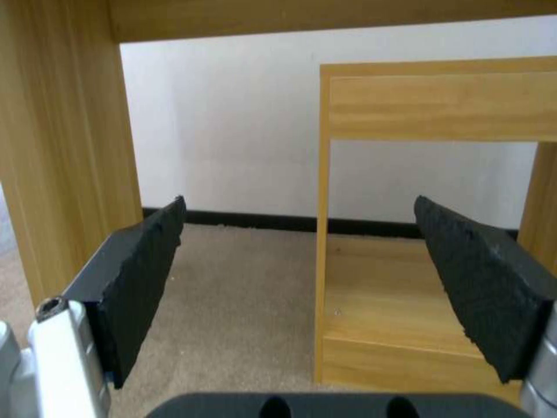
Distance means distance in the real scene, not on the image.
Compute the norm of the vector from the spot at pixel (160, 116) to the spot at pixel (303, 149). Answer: 0.577 m.
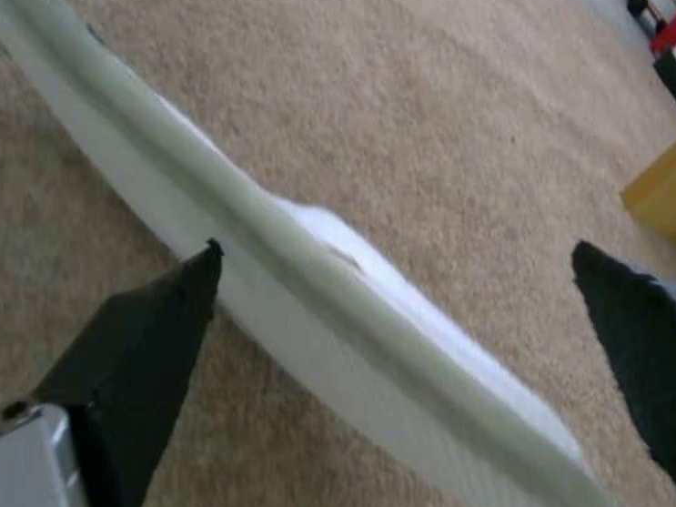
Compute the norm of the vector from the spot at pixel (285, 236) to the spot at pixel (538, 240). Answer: 0.315 m.
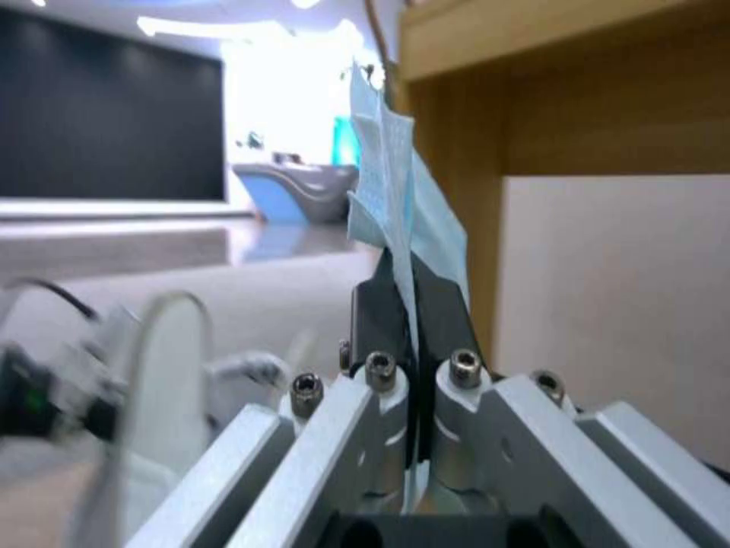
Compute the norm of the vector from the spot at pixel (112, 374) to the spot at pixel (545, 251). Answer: 1.065 m.
